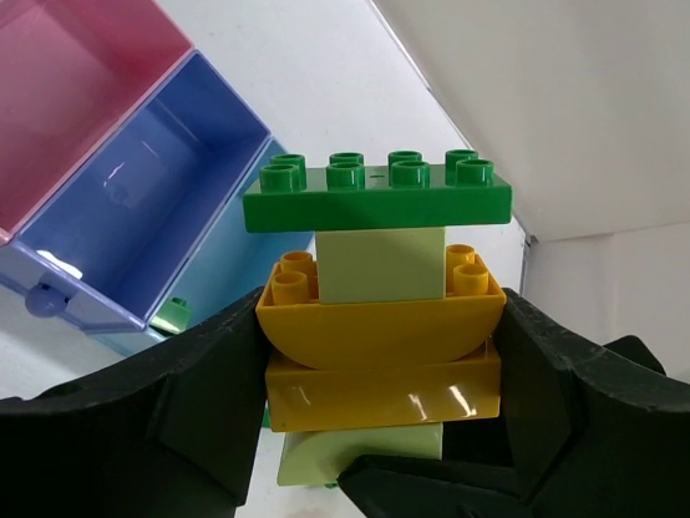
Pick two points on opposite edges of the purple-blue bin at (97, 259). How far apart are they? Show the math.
Physical size ≈ 17.9 cm
Opposite edges: (44, 317), (248, 108)
Size in the image = √((248 - 44)² + (317 - 108)²) = 292 px
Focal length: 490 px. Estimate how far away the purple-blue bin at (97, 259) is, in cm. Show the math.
Depth = focal length · physical size / size in the image = 490 · 17.9 / 292 = 30.0 cm
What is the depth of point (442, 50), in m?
0.69
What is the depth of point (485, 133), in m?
0.80
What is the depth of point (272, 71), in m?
0.46
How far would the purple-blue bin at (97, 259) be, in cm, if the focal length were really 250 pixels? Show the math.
Depth = focal length · physical size / size in the image = 250 · 17.9 / 292 = 15.3 cm
